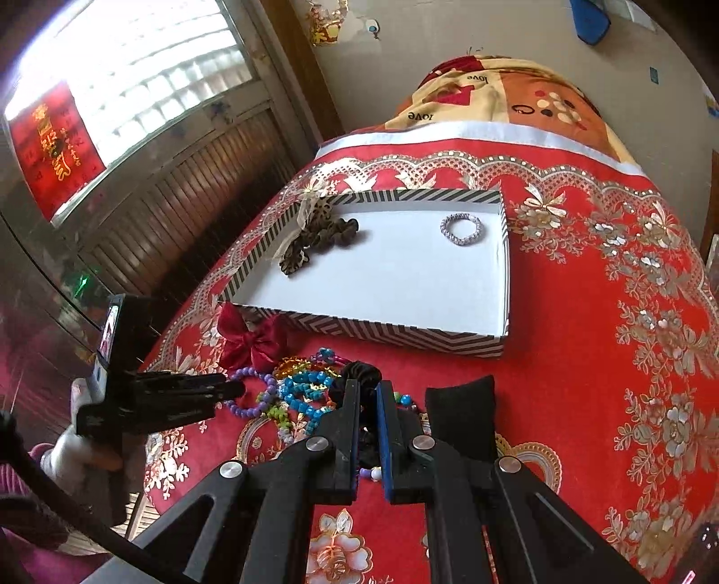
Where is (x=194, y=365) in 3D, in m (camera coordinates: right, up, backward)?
(-0.227, -0.064, -0.324)

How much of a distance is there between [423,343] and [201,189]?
1.963 feet

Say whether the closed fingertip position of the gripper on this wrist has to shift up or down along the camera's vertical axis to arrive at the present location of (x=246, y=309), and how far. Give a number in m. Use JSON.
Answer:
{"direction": "up", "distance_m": 0.048}

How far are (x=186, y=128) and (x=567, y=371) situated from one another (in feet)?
2.50

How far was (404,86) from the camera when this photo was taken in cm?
59.7

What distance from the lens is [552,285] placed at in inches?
9.45

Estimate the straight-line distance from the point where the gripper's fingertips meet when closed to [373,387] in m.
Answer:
0.01

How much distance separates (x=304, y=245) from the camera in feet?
1.23

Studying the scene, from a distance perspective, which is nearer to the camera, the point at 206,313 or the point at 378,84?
the point at 206,313

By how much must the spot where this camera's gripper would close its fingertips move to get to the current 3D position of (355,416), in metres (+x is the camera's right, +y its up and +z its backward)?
(-0.003, 0.001, 0.033)

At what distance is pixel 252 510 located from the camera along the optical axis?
0.201 feet

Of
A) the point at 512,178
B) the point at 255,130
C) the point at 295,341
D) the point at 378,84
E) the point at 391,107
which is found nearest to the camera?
the point at 295,341

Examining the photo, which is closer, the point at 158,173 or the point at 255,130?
the point at 158,173

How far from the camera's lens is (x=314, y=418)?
22.2 centimetres

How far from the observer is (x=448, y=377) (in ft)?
0.73

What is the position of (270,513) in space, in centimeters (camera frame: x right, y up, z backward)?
(-2.1, -4.5, -5.0)

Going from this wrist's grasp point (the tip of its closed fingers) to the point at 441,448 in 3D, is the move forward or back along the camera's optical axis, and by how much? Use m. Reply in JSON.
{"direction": "back", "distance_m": 0.054}

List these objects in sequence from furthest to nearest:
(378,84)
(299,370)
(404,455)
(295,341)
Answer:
(378,84)
(295,341)
(299,370)
(404,455)

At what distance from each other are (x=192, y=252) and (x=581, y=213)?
29.48 inches

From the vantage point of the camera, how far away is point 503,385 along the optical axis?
0.20m

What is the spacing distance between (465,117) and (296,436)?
22.63 inches

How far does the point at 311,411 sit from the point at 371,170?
16.91 inches

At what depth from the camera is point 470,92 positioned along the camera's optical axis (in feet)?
1.35

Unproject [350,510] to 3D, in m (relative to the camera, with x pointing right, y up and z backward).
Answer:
(-0.009, -0.148, -0.178)

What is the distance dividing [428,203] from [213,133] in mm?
535

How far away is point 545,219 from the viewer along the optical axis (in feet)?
0.98

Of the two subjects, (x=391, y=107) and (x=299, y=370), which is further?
(x=391, y=107)
